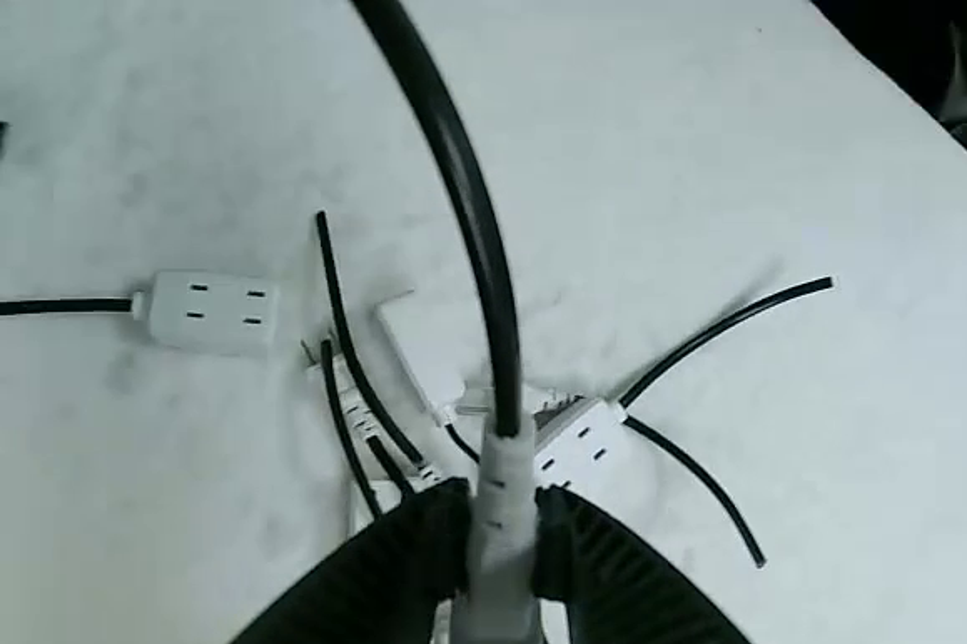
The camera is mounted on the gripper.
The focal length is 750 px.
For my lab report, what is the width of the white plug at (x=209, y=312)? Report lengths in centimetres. 3.4
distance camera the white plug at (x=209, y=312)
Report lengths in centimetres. 31.2
